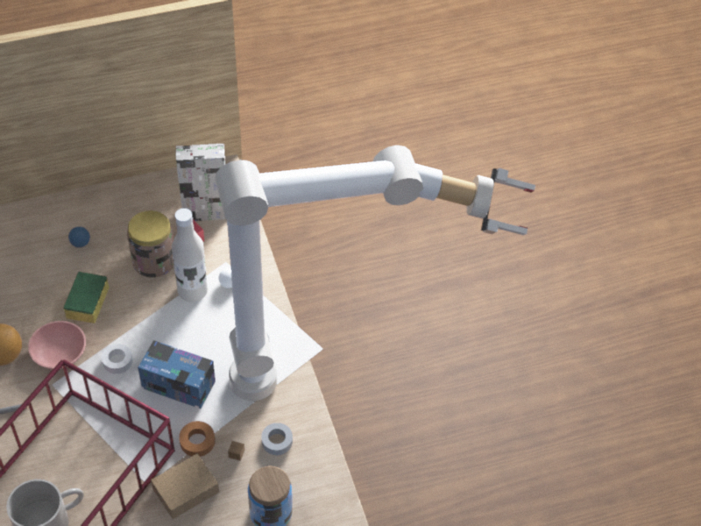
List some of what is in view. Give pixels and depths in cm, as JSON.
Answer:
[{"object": "sponge", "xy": [86, 297], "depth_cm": 244.7}]

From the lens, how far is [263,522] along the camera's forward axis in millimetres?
2169

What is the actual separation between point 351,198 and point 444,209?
27.2 centimetres

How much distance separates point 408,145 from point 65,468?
6.101ft

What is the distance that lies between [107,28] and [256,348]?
0.661 m

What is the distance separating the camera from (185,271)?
2413mm

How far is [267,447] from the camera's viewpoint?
2277mm

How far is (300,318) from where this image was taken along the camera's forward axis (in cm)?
343.4

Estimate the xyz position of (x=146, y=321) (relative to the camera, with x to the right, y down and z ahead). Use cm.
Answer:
(-39.5, 11.3, 246.0)

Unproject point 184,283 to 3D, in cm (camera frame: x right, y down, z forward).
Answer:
(-32.0, 4.0, 244.6)

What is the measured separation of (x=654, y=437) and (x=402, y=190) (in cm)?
143.3

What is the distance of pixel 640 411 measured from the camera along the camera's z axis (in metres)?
3.281

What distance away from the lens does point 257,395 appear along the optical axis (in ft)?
7.678

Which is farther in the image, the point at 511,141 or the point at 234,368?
the point at 511,141

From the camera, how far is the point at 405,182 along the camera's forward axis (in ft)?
6.881

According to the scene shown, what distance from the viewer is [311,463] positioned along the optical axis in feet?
7.485

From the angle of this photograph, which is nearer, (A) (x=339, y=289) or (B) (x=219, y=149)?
(B) (x=219, y=149)

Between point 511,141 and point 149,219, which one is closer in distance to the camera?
point 149,219
